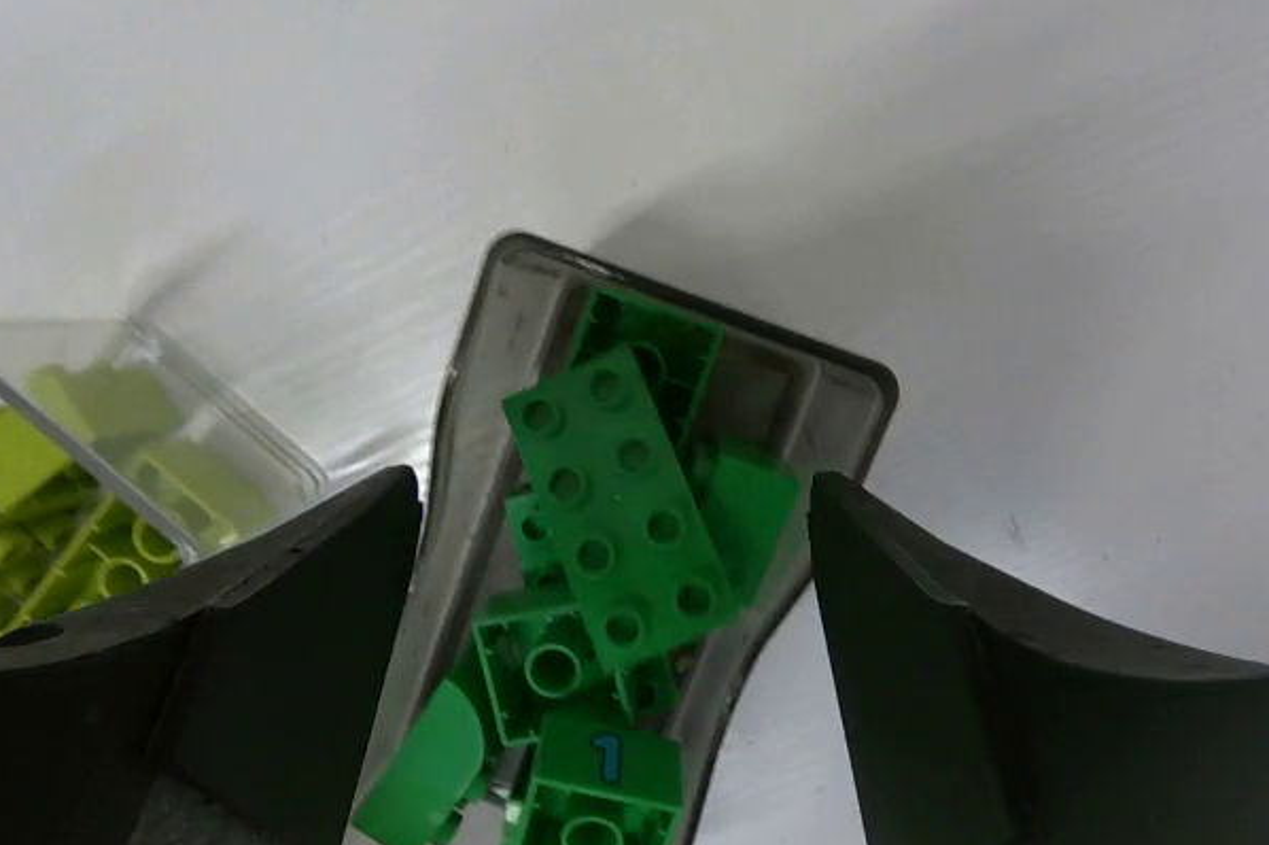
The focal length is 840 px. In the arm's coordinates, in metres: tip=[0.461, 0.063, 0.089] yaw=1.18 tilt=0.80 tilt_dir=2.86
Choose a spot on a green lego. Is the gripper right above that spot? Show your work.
Green lego: at (593, 824)
Where the gripper would land: (626, 469)
Error right in the image ≈ -0.008 m
Error up in the image ≈ -0.079 m
Image right, in the arm's axes = (cos(yaw), sin(yaw)) = (cos(1.18), sin(1.18)) = (0.381, 0.925)
Image up, in the arm's axes = (-sin(yaw), cos(yaw)) = (-0.925, 0.381)
Move = error right × image right + error up × image up = -0.008 × (0.381, 0.925) + (-0.079) × (-0.925, 0.381) = (0.070, -0.037) m
Goal = tip + move = (0.461, 0.063) + (0.070, -0.037) = (0.531, 0.026) m
Length of the move = √(0.070² + (-0.037)²) = 0.079 m
Lined up (within 0.02 m)? 0.079 ≥ 0.02, so no
